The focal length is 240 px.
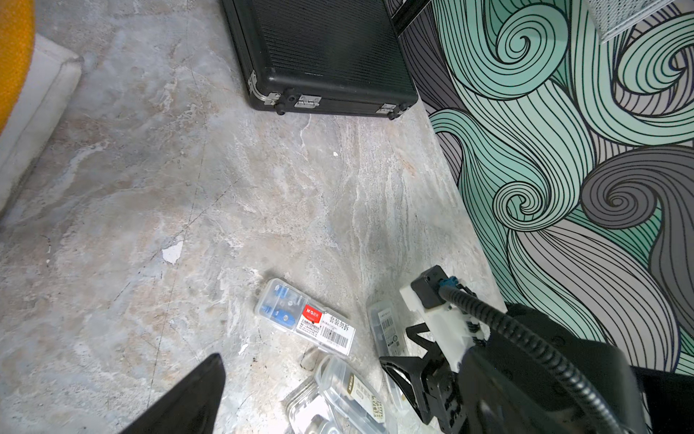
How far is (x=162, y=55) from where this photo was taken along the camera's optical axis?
10.74 inches

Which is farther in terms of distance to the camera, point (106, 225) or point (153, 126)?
point (153, 126)

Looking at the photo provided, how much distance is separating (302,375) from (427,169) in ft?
1.413

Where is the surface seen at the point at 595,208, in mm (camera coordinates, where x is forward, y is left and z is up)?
(471, -492, 24)

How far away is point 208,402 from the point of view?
82 mm

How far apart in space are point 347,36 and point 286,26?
0.351 ft

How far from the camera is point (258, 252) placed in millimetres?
284

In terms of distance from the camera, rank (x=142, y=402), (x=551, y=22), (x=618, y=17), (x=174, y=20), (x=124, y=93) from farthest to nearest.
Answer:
(x=551, y=22), (x=618, y=17), (x=174, y=20), (x=124, y=93), (x=142, y=402)

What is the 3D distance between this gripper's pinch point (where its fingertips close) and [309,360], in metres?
0.223

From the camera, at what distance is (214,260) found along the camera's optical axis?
25.6cm

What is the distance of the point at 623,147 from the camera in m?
0.422

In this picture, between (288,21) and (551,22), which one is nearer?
(288,21)

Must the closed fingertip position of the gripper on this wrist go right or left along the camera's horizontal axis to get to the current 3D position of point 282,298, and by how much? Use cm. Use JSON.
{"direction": "left", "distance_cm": 6.6}

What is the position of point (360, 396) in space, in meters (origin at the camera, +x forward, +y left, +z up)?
(0.295, -0.023, -0.198)

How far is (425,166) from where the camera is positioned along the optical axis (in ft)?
1.713

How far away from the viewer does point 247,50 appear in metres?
0.284

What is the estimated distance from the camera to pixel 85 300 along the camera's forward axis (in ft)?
0.644

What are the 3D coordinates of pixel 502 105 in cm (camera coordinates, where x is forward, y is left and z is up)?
(52.1, -34.5, 23.5)

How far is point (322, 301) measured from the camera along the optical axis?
316 millimetres

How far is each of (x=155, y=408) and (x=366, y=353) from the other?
0.999 feet

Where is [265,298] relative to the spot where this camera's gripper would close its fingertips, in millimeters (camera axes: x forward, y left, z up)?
(169, 83, -27)

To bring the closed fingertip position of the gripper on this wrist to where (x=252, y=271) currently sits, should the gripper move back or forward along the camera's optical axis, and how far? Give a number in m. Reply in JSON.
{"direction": "forward", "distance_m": 0.180}

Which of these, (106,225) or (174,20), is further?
(174,20)

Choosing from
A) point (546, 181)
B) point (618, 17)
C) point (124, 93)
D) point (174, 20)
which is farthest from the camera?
point (546, 181)

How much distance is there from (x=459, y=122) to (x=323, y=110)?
39.2cm

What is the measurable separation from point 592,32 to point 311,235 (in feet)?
1.841

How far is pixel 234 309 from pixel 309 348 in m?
0.100
